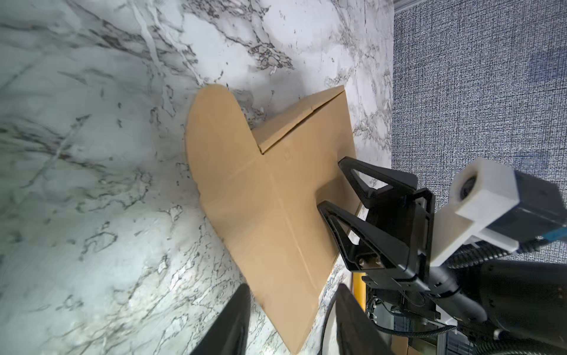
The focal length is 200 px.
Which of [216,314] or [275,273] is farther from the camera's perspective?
[216,314]

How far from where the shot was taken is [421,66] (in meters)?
0.658

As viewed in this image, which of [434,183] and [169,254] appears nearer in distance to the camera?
[169,254]

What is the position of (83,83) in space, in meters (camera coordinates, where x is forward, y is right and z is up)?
(0.099, -0.104, 0.046)

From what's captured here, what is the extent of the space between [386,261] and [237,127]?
0.155 meters

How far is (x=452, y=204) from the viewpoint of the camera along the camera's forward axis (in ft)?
0.470

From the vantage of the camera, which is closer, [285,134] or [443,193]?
[285,134]

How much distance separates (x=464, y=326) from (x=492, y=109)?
2.069 ft

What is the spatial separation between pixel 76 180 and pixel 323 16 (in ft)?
1.059

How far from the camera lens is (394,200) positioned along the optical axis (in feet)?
0.723

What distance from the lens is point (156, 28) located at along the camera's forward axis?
122 millimetres

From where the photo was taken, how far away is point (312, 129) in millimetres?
176

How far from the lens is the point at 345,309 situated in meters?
0.079

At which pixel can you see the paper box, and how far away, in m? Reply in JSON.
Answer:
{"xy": [270, 199], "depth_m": 0.135}

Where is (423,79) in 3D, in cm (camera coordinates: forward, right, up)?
(66.1, 43.8, 31.9)

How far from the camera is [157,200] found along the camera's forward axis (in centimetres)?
12.6

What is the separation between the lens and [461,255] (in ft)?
0.528

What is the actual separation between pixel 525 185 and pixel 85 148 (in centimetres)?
24.9
